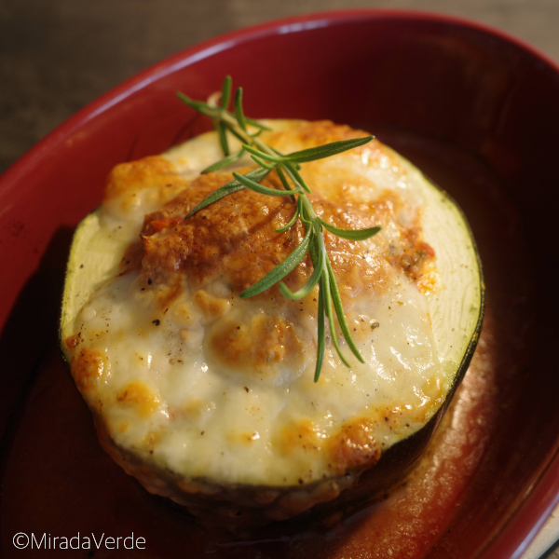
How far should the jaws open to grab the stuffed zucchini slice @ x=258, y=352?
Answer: about 9.2 cm
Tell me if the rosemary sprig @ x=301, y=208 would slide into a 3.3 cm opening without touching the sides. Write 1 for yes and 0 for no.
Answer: 0
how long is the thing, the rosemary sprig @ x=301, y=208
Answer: about 7.4 cm
